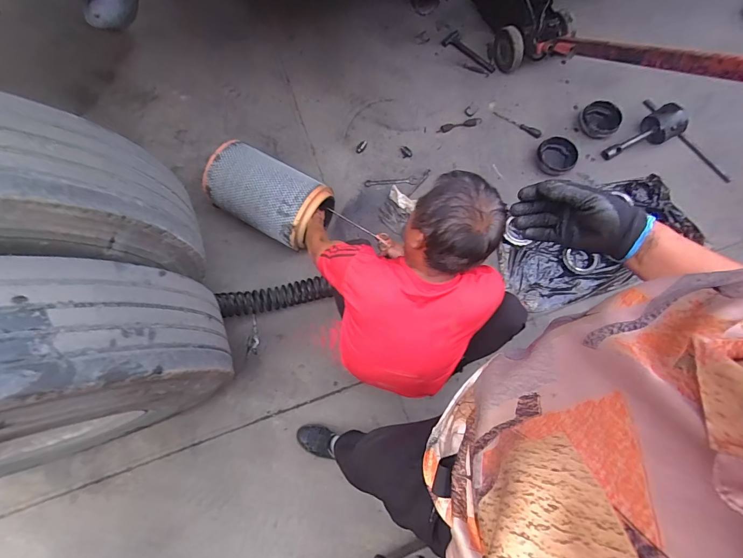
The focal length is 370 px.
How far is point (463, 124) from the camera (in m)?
1.643
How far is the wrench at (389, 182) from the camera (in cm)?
161.4
